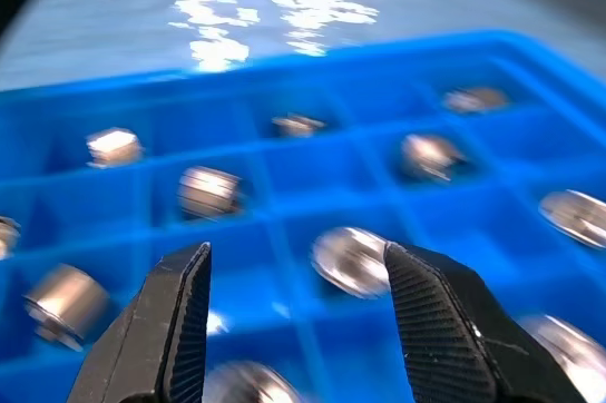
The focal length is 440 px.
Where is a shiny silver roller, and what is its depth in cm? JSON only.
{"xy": [68, 303], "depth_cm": 16.2}
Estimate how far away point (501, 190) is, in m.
0.193
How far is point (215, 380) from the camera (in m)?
0.145
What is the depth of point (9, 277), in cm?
17.0
